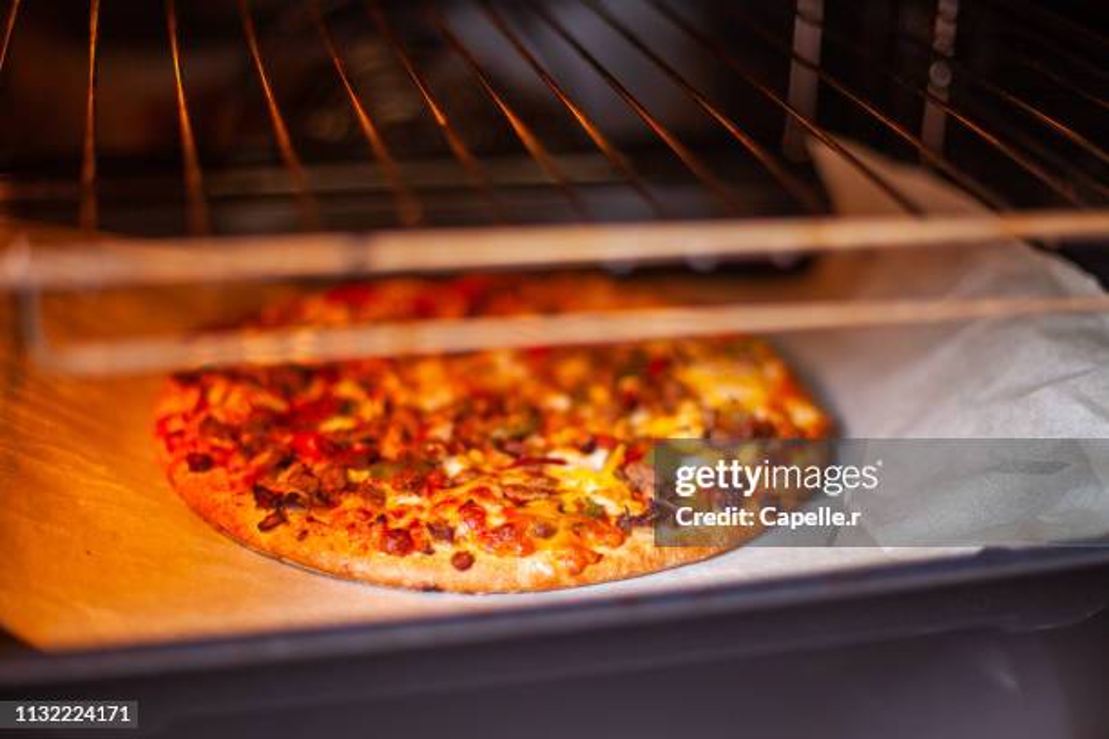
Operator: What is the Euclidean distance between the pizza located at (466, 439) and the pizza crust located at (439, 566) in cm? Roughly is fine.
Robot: About 10 cm
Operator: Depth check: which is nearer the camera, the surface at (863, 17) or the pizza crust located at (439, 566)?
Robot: The pizza crust located at (439, 566)
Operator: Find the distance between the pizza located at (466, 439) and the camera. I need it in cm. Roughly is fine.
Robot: About 74 cm
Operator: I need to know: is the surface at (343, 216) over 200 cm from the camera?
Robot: No
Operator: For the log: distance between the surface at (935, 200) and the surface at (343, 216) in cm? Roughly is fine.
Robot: About 29 cm
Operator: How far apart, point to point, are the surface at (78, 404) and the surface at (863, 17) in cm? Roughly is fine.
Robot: About 41 cm
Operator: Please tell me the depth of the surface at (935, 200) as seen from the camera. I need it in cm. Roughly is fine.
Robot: About 81 cm
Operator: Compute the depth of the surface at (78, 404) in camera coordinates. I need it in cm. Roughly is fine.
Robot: About 75 cm
